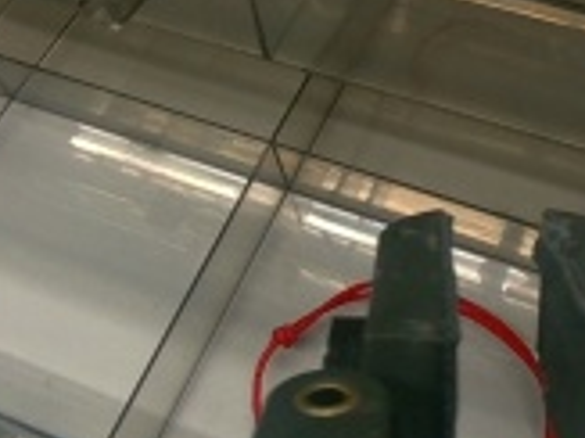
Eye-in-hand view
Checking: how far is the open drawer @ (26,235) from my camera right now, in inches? 7.0 in, roughly.
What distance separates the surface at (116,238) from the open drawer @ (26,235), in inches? Just about 0.8 in.
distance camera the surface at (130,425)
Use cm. It's 15.3 cm away.
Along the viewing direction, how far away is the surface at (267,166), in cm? Around 17.6 cm.
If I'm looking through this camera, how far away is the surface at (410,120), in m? Roughly 0.177 m.
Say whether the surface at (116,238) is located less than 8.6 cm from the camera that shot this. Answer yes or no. no
